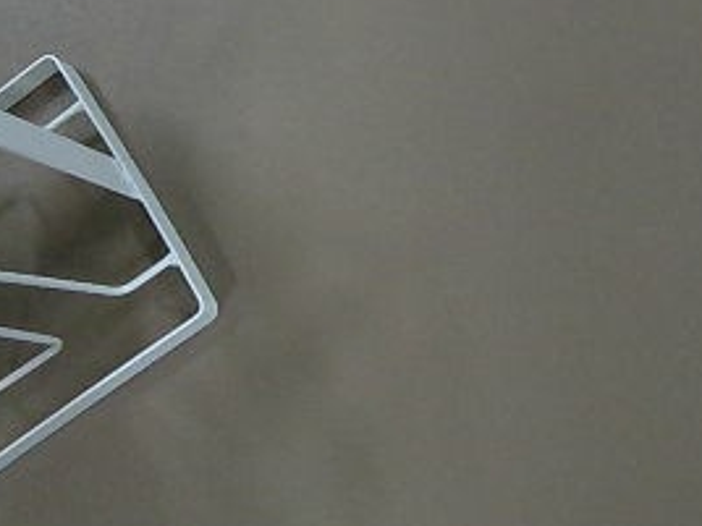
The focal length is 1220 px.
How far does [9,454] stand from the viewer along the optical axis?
506mm

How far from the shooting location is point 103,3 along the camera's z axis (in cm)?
52.8

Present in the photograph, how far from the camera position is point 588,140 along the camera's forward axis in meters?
0.458

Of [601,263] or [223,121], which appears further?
[223,121]

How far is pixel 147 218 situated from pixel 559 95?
174 mm

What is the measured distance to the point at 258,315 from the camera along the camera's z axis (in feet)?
1.603

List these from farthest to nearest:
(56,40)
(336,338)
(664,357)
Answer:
1. (56,40)
2. (336,338)
3. (664,357)

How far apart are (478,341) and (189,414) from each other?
11.8 cm

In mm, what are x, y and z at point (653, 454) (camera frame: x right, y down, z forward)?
(109, 69, 436)

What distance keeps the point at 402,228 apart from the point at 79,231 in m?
0.136

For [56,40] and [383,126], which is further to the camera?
[56,40]

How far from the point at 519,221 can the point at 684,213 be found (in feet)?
0.205

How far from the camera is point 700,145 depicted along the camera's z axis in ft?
1.460

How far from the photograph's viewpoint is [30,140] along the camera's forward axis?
0.433m

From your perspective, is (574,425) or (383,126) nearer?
(574,425)

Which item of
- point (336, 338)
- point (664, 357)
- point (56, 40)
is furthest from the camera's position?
point (56, 40)

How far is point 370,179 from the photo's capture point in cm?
48.2

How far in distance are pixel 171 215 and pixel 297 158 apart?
5.7cm

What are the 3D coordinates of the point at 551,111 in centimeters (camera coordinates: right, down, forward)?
(7.7, -5.9, 46.4)

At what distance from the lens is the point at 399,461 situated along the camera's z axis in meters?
0.464

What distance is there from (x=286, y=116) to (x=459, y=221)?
8.5cm

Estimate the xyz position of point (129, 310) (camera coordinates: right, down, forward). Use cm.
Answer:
(-8.8, 1.8, 50.4)

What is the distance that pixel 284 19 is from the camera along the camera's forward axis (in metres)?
0.502
